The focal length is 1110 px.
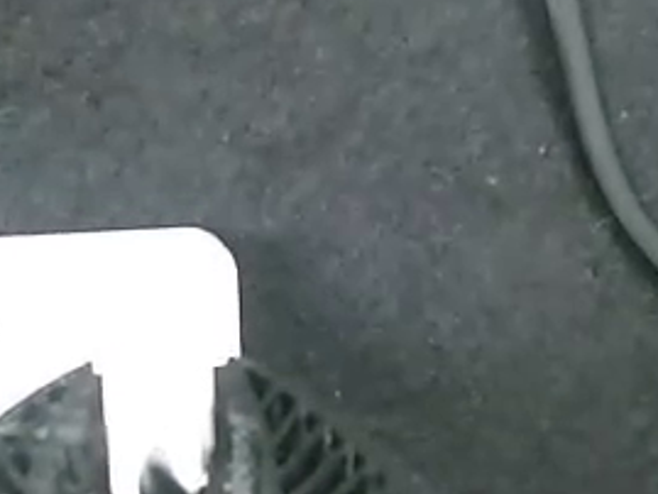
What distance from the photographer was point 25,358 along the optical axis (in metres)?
0.124

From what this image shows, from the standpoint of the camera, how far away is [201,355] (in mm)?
127

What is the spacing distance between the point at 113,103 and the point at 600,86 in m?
0.065

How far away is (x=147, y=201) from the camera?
0.467ft

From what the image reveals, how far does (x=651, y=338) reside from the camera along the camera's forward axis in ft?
0.520

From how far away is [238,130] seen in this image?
0.472ft

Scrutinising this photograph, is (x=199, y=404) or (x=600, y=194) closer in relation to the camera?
(x=199, y=404)

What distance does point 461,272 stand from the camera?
5.98 inches

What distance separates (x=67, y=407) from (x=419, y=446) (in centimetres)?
5.5

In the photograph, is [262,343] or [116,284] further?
[262,343]

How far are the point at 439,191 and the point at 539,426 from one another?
1.41 inches

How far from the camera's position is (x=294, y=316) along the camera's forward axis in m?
0.148

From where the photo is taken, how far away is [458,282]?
0.152m

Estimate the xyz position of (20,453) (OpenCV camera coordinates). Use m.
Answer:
(-0.031, 0.021, 0.110)

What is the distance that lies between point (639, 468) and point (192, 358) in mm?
70

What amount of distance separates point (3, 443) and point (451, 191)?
0.226ft

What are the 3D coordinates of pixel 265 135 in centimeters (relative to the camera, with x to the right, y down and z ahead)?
(-0.8, -1.5, 14.5)

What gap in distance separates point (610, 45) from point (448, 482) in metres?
0.063

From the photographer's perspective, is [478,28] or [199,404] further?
[478,28]

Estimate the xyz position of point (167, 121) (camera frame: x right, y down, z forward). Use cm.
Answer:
(-2.1, -1.6, 14.2)

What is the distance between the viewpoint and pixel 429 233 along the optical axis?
15.0 centimetres
